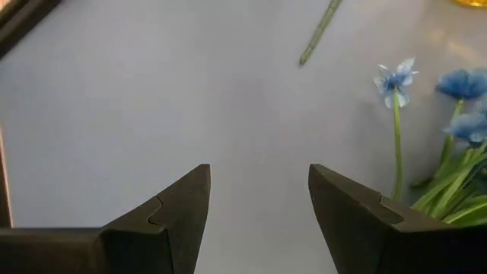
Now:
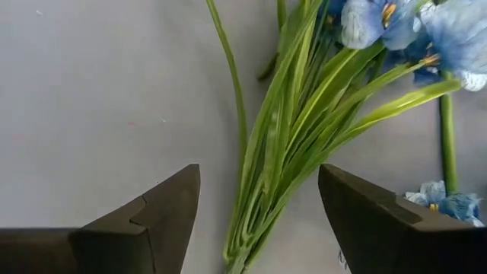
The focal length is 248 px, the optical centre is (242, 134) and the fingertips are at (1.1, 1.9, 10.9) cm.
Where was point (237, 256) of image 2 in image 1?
out of view
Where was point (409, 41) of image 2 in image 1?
out of view
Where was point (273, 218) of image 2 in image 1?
out of view
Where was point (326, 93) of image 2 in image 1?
[472, 214]
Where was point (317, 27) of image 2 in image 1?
[472, 172]
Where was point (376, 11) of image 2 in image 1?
out of view
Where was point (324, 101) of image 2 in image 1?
[471, 218]
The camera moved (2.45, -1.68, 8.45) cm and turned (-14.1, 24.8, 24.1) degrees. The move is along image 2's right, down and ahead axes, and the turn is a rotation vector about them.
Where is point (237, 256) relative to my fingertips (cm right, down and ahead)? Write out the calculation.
Same point in image 1: out of view, so can't triangulate
Depth by eye ~ 12.3 cm
Right of the camera = (x - centre x) * depth / focal length = (237 - 242) * 12.3 / 248 = -0.2 cm
Down from the camera = (y - centre y) * depth / focal length = (256 - 134) * 12.3 / 248 = 6.1 cm
Offset = (right, down, depth) - fingertips = (-0.2, 6.1, 12.3) - (1.1, 1.9, 10.9) = (-1.3, 4.2, 1.4) cm
Would closing now pinch that exact spot? no
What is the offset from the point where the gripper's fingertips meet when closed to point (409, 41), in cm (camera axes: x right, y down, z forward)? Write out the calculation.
Same point in image 1: out of view, so can't triangulate
Depth by eye ~ 9.8 cm
Right of the camera = (x - centre x) * depth / focal length = (409 - 242) * 9.8 / 248 = 6.6 cm
Down from the camera = (y - centre y) * depth / focal length = (41 - 134) * 9.8 / 248 = -3.7 cm
Offset = (right, down, depth) - fingertips = (6.6, -3.7, 9.8) - (1.1, 1.9, 10.9) = (5.5, -5.6, -1.1) cm
Would closing now pinch that exact spot? no
